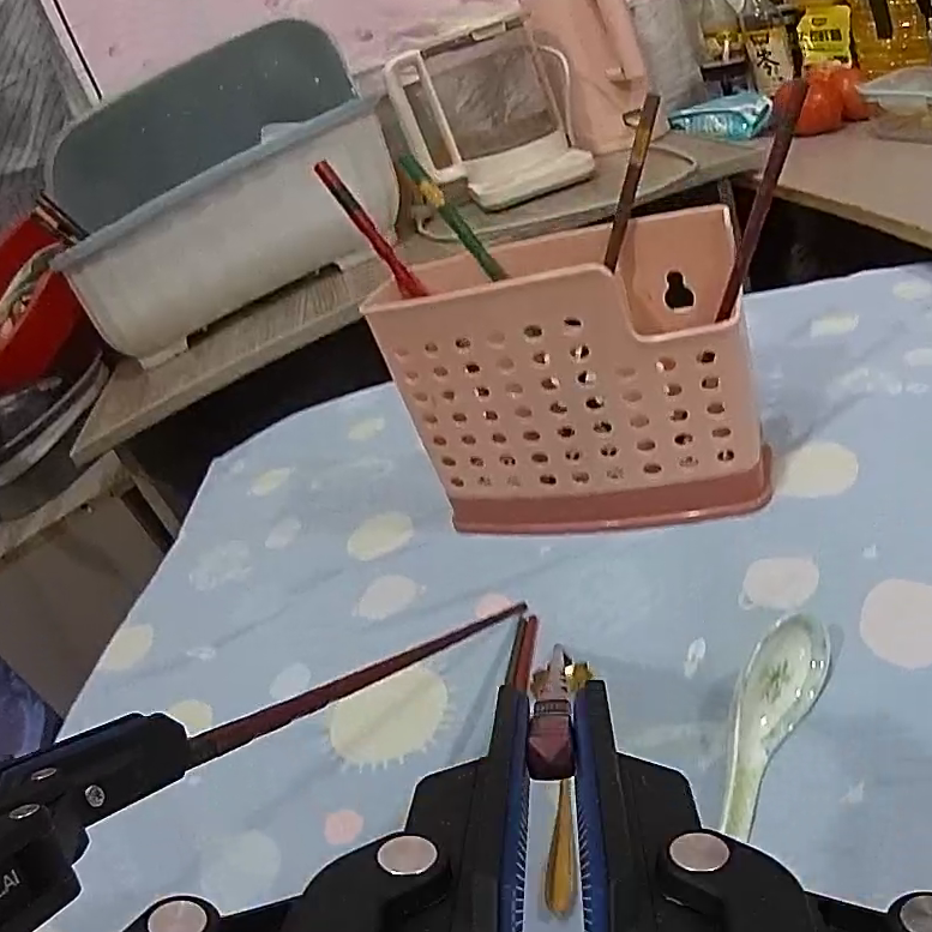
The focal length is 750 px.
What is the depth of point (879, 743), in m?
0.26
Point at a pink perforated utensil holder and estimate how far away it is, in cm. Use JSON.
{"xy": [572, 394], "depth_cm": 35.6}
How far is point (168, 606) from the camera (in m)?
0.47
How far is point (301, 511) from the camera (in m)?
0.52
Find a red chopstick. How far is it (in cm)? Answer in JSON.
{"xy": [346, 199], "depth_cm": 37.7}
